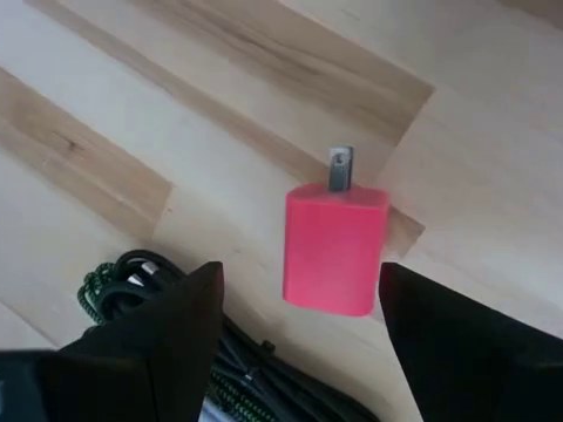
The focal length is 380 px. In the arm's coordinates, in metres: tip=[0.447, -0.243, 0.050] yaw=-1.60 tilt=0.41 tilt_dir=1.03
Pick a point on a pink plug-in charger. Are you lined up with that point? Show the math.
Pink plug-in charger: pixel (334, 226)
Spot straight below the gripper: (321, 262)
Gap right in the image: about 0.005 m
Gap up in the image: about 0.013 m
Image right, in the arm's axes = (cos(yaw), sin(yaw)) = (cos(-1.60), sin(-1.60)) = (-0.029, -1.000)
Image up, in the arm's axes = (-sin(yaw), cos(yaw)) = (1.000, -0.029)
Move = gap right * image right + gap up * image up = 0.005 * (-0.029, -1.000) + 0.013 * (1.000, -0.029) = (0.013, -0.005) m
New position = tip + move = (0.447, -0.243) + (0.013, -0.005) = (0.460, -0.248) m
Length of the move = sqrt(0.013^2 + (-0.005)^2) = 0.014 m
Lined up (within 0.02 m)? 0.014 < 0.02, so yes
